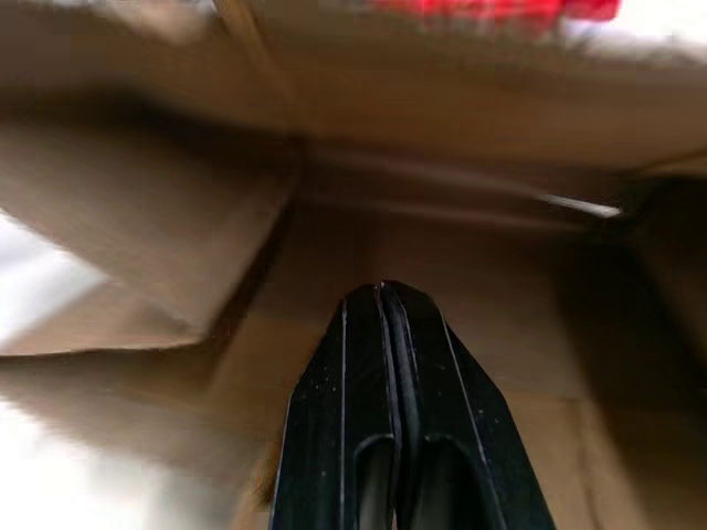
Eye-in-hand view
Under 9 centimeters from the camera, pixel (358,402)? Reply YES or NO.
YES
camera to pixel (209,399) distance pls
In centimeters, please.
Somewhere near 9.3 centimeters.
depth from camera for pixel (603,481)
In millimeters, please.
Pixel (603,481) sits about 92 millimeters away.
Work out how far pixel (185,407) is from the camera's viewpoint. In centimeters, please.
The camera is 9.2 centimeters from pixel (185,407).
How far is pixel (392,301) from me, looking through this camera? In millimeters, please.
Pixel (392,301) sits about 77 millimeters away.
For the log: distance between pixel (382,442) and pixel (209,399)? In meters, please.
My estimate is 0.051 meters.
